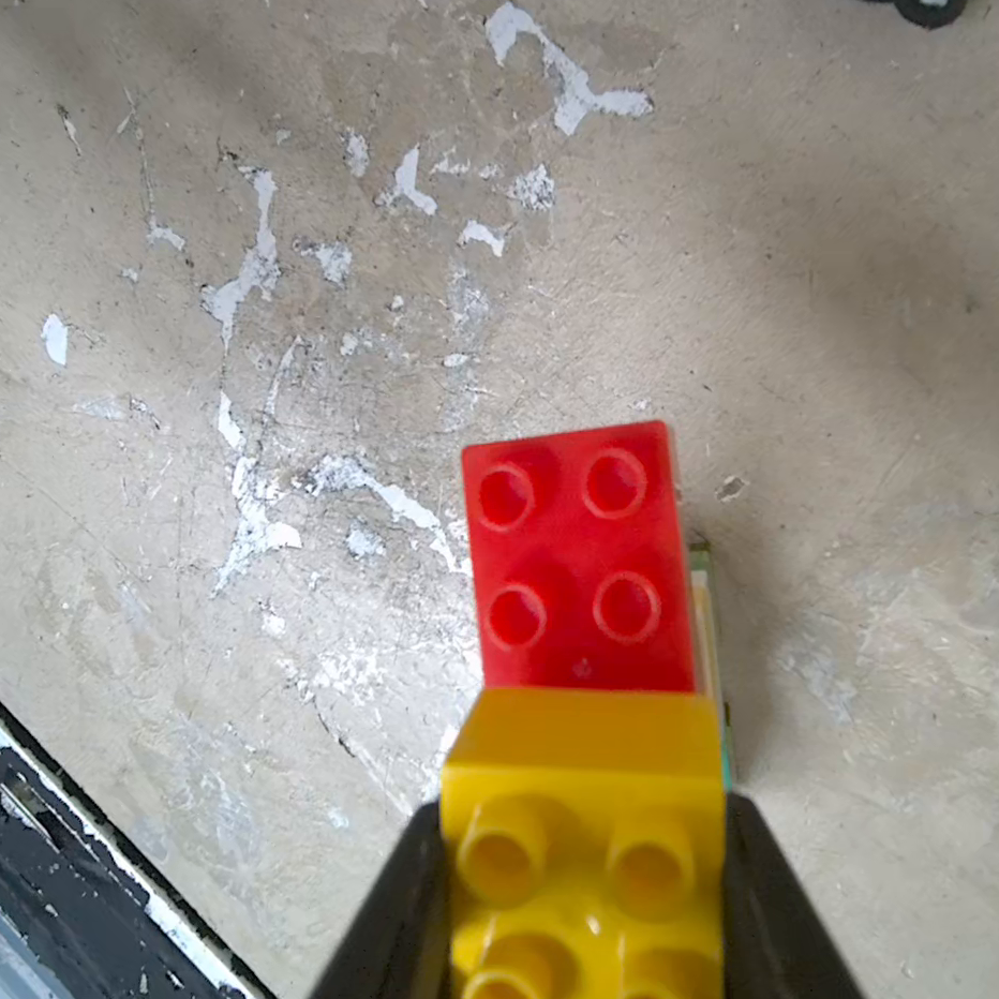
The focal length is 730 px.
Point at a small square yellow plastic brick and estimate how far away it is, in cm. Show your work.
Pixel: (583, 777)
Endpoints: (452, 873), (721, 876)
Size in pixels = sqrt((721 - 452)^2 + (876 - 873)^2) = 269 px
Actual size ≈ 2.9 cm
Depth = focal length * actual size / size in pixels = 730 * 2.9 / 269 = 7.9 cm
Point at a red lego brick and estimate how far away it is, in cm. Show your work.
Pixel: (569, 501)
Endpoints: (474, 576), (684, 555)
Size in pixels = sqrt((684 - 474)^2 + (576 - 555)^2) = 211 px
Actual size ≈ 3.0 cm
Depth = focal length * actual size / size in pixels = 730 * 3.0 / 211 = 10.4 cm
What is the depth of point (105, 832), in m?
0.287
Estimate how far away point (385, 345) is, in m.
0.251
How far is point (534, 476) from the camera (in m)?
0.104
